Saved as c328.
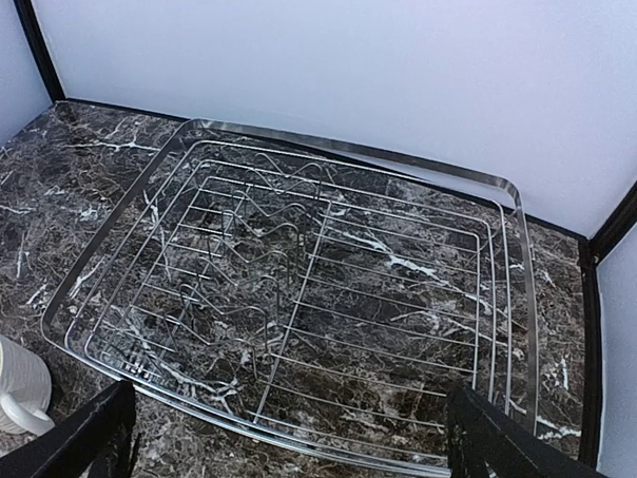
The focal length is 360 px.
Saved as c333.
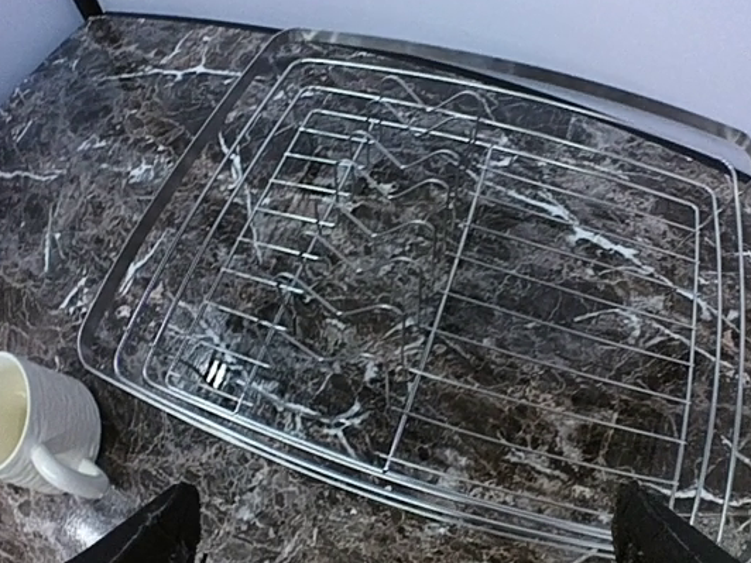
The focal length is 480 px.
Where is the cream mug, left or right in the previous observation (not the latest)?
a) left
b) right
a)
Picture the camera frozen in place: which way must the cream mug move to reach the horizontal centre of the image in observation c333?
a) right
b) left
a)
